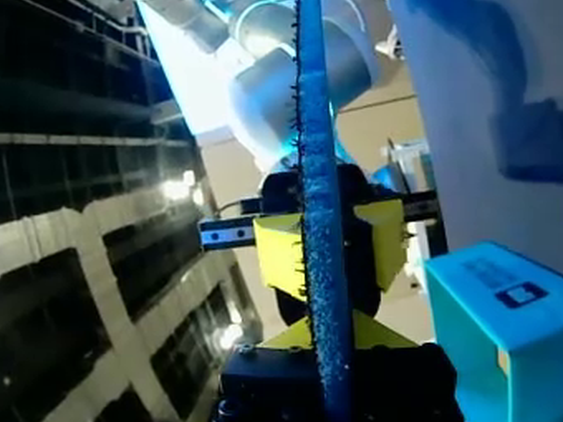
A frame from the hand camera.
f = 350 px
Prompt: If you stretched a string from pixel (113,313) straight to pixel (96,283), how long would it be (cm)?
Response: 42.4 centimeters.

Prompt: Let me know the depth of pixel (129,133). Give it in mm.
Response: 4545 millimeters.

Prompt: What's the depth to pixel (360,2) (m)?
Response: 1.831 meters.

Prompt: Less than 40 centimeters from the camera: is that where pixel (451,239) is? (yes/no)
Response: No.

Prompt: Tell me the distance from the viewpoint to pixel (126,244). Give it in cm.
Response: 431.3 centimeters.

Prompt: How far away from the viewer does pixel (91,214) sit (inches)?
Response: 150.6 inches.

